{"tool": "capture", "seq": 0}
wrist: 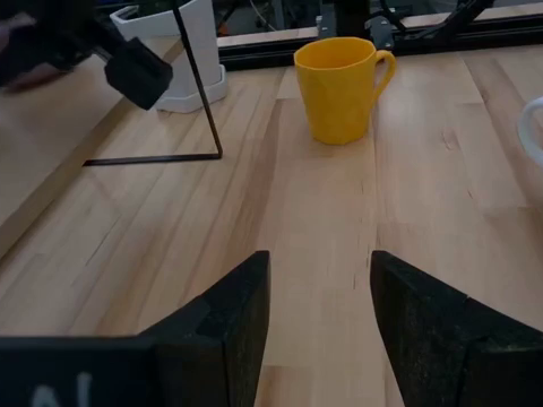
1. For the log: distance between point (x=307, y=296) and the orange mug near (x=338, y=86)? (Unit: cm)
21.7
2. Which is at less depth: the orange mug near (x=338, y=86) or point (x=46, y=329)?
point (x=46, y=329)
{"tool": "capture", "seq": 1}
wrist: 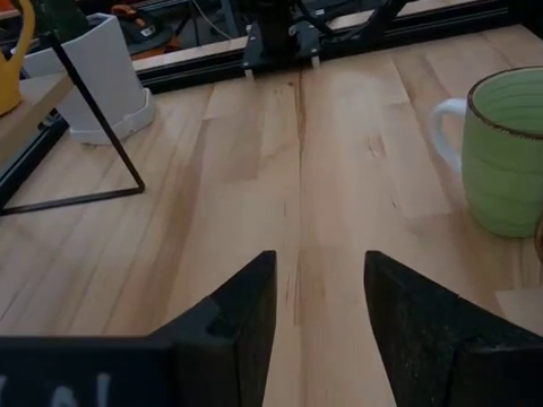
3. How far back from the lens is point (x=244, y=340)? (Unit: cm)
6.4
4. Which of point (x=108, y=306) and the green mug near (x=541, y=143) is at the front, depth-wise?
green mug near (x=541, y=143)
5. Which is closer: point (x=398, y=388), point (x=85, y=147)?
point (x=398, y=388)
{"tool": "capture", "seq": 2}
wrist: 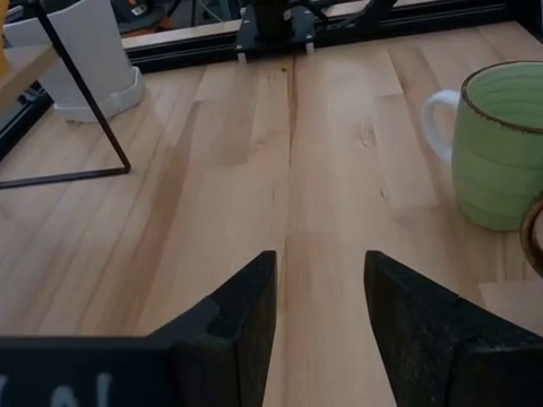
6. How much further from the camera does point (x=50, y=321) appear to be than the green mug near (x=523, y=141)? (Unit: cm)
9.7
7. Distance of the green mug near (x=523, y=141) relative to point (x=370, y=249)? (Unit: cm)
13.2
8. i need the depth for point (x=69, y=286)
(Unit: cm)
32.4
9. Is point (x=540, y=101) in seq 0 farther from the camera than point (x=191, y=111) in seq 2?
no
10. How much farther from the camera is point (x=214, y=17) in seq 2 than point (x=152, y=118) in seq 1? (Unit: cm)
253.0
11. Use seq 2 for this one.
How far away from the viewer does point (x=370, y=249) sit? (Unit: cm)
29.1
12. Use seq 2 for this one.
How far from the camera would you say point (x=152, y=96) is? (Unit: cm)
55.3
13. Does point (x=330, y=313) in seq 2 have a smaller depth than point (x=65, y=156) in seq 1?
yes
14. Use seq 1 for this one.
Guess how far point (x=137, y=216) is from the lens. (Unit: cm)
40.7
